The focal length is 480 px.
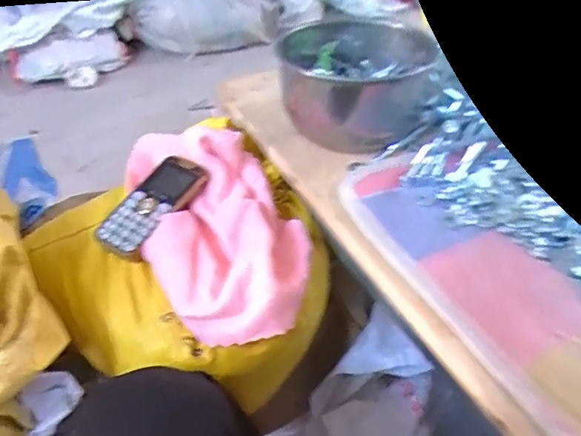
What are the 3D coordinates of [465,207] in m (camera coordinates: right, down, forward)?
(0.157, -0.010, 0.426)

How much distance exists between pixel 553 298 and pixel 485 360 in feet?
0.256

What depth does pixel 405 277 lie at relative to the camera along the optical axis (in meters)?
0.373

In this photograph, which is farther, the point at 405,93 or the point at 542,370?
the point at 405,93

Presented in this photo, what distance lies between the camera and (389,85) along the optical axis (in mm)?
453

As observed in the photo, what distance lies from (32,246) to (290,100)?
0.323m

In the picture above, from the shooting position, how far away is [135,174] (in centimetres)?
58.1

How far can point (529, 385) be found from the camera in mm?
303

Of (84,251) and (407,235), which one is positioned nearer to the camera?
(407,235)

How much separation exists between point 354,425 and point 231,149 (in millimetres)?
348

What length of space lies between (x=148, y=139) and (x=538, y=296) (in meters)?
0.439

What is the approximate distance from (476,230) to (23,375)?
0.391 metres

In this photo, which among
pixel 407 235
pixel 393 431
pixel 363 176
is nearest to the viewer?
pixel 407 235

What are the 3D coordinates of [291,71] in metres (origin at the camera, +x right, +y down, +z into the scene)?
(0.001, -0.161, 0.523)

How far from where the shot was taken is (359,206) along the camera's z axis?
42.7 cm

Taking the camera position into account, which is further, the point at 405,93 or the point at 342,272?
the point at 342,272

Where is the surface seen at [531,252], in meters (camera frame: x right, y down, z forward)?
(0.196, 0.028, 0.387)

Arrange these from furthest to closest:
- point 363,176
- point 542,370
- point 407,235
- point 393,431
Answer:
point 393,431 > point 363,176 > point 407,235 > point 542,370

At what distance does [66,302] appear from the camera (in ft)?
1.658

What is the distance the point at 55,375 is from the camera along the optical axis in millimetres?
465

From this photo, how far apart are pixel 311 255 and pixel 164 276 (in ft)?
0.475

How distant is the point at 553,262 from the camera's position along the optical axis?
377mm

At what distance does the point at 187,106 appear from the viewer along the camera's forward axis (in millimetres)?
1944
